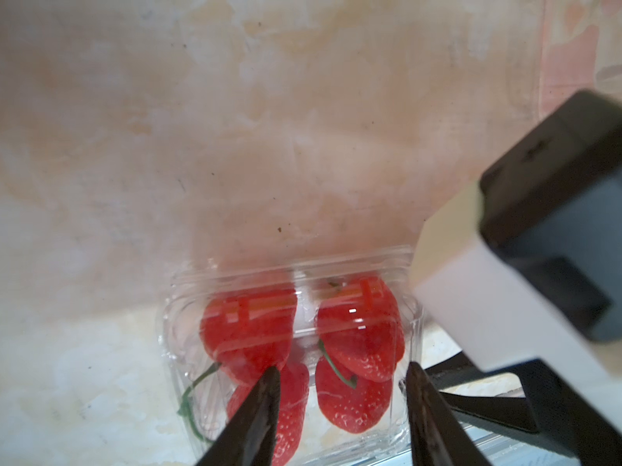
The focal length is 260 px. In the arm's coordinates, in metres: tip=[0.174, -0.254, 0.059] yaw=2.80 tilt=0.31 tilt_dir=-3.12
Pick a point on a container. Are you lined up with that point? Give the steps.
Container: pixel (313, 290)
Where the gripper would land: (314, 301)
Error right in the image: about 0.000 m
Error up in the image: about 0.006 m
Image right, in the arm's axes = (cos(yaw), sin(yaw)) = (cos(2.80), sin(2.80)) = (-0.942, 0.335)
Image up, in the arm's axes = (-sin(yaw), cos(yaw)) = (-0.335, -0.942)
Move = error right * image right + error up * image up = 0.000 * (-0.942, 0.335) + 0.006 * (-0.335, -0.942) = (-0.002, -0.006) m
Goal = tip + move = (0.174, -0.254) + (-0.002, -0.006) = (0.172, -0.260) m
Length of the move = sqrt((-0.002)^2 + (-0.006)^2) = 0.006 m
Lined up (within 0.02 m)? 0.006 < 0.02, so yes
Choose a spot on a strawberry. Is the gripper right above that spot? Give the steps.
Strawberry: pixel (287, 434)
Where the gripper would land: (314, 301)
Error right in the image: about -0.021 m
Error up in the image: about -0.032 m
Image right, in the arm's axes = (cos(yaw), sin(yaw)) = (cos(2.80), sin(2.80)) = (-0.942, 0.335)
Image up, in the arm's axes = (-sin(yaw), cos(yaw)) = (-0.335, -0.942)
Move = error right * image right + error up * image up = -0.021 * (-0.942, 0.335) + (-0.032) * (-0.335, -0.942) = (0.031, 0.023) m
Goal = tip + move = (0.174, -0.254) + (0.031, 0.023) = (0.205, -0.231) m
Length of the move = sqrt(0.031^2 + 0.023^2) = 0.039 m
Lined up (within 0.02 m)? 0.039 >= 0.02, so no
